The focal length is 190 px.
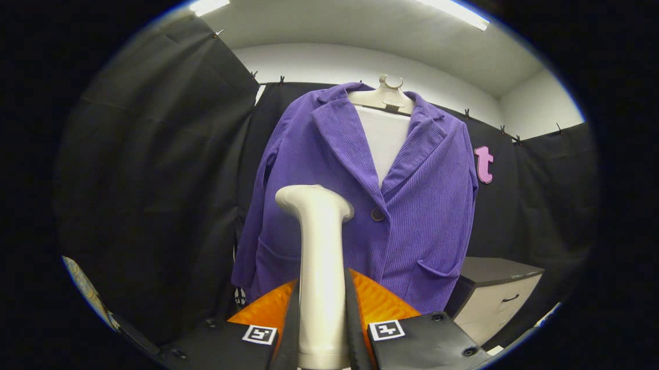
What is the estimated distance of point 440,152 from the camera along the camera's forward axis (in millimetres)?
312

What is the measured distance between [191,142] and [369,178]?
2.613ft

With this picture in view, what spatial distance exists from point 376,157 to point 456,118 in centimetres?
27.6

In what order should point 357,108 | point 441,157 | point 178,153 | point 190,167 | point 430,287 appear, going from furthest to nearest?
point 190,167, point 178,153, point 357,108, point 441,157, point 430,287

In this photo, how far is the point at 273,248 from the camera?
0.27 m

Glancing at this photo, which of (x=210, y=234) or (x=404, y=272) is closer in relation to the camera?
(x=404, y=272)

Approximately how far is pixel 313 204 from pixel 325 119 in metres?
0.22

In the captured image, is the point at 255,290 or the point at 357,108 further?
the point at 357,108

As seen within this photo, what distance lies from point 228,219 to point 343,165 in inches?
38.01

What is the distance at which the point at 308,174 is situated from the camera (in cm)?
31.3

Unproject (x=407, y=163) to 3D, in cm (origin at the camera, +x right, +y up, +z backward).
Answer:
(13.4, 4.4, -30.4)

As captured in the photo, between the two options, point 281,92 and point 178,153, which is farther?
point 281,92

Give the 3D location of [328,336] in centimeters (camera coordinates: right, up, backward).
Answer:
(0.0, -8.7, -6.5)

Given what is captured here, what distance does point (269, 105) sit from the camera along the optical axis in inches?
46.02

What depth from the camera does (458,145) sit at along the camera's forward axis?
1.077 feet

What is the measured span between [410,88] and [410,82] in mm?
123

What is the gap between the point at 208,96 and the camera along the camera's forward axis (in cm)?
69.4

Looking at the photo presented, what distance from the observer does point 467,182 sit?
30.2 centimetres

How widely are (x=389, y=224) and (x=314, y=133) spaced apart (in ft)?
0.72

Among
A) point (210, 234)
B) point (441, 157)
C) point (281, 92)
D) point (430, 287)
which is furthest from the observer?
point (281, 92)

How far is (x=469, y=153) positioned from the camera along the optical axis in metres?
0.33

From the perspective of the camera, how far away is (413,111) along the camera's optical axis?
0.35 m

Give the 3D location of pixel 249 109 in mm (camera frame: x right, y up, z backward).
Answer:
(-534, 603, -1112)
